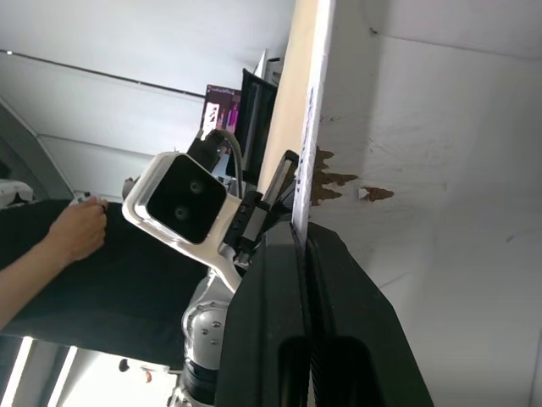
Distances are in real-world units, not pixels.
Compute the norm of the vector from point <176, 203> to point <201, 359>. Round it. Don't use digits.
=> Sixteen centimetres
How far apart, point to point, are point <409, 281> and point <188, 161>? Round it. Don't use digits.
=> Thirteen centimetres
Is the gap between the camera and point <409, 281> smaller than 6 centimetres? (yes/no)
=> No
